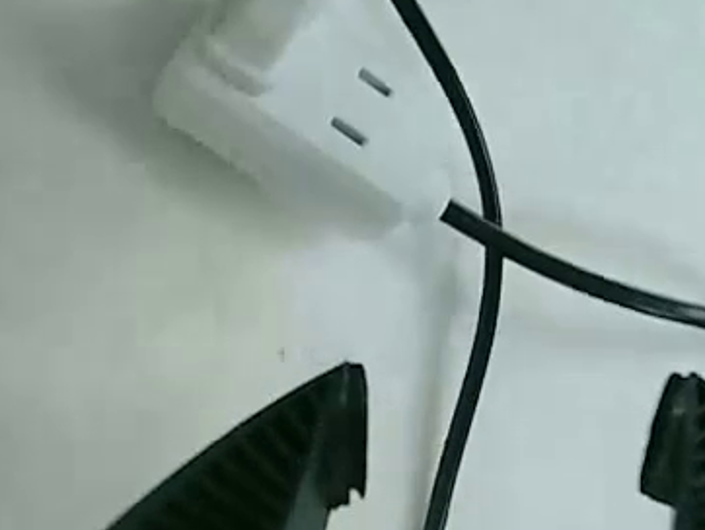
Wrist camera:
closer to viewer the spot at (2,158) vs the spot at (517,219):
The spot at (2,158).
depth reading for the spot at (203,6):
0.171m.
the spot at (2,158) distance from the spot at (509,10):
0.116m.
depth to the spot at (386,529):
0.180m.
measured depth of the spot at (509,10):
0.206m.
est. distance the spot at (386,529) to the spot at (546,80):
0.110m.
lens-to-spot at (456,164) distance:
0.201m.
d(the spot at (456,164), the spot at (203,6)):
0.065m.
